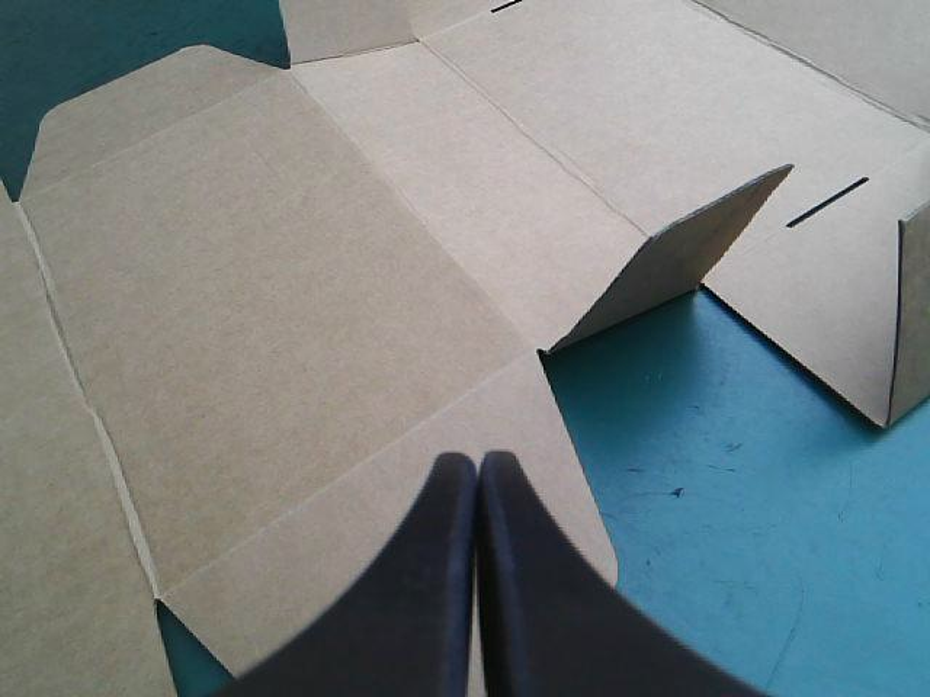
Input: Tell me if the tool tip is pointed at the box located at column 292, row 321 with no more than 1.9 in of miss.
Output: No.
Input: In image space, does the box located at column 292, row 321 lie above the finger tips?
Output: Yes.
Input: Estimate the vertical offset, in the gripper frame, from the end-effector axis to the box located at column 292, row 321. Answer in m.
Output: down 0.054
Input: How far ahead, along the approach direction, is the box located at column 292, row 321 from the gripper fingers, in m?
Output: 0.224
